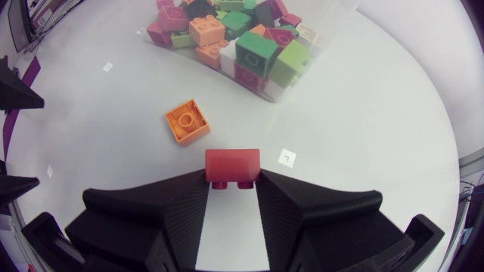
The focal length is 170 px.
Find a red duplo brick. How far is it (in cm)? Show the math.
Position in the image: (232, 166)
Opposite edges: (205, 169), (259, 169)
Apparent size = 259 - 205 = 54 px
Actual size ≈ 3.0 cm
Distance = focal length × actual size / apparent size = 170 × 3.0 / 54 = 9.4 cm
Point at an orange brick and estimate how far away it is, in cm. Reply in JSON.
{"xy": [187, 122], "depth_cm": 15.8}
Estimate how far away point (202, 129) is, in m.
0.149
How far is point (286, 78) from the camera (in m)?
0.132
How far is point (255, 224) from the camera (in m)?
0.141
